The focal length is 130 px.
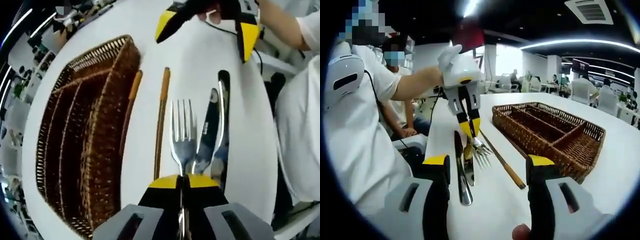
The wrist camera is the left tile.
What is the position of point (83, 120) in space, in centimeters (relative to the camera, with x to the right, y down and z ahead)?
(-13.9, 0.1, 19.4)

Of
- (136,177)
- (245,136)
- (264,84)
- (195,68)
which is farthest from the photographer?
(264,84)

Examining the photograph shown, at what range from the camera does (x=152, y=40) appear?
24.1cm

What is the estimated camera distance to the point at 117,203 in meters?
0.142

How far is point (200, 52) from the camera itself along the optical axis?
18.8cm

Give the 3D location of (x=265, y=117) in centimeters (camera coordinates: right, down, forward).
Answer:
(13.8, -0.5, 12.1)

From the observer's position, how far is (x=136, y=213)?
0.055 m

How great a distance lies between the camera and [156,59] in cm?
21.0

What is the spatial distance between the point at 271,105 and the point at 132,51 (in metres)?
0.347

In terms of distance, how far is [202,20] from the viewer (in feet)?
0.467

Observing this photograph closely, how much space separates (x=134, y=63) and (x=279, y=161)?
0.353 meters

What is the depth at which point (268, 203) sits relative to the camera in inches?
3.24

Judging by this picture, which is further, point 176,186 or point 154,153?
point 154,153

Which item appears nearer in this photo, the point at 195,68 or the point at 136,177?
the point at 136,177

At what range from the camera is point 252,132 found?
12.2 centimetres

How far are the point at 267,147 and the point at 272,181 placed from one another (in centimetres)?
4.7

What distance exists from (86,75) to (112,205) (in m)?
0.287

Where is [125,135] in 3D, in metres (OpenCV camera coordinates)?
(-0.049, 0.021, 0.172)

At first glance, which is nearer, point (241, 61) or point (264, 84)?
point (241, 61)

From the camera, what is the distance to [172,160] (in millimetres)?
143

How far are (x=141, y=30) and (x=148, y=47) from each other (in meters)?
0.111

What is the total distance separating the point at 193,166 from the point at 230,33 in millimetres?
272

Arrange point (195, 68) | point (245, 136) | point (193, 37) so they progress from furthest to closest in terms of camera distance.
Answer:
point (193, 37)
point (195, 68)
point (245, 136)
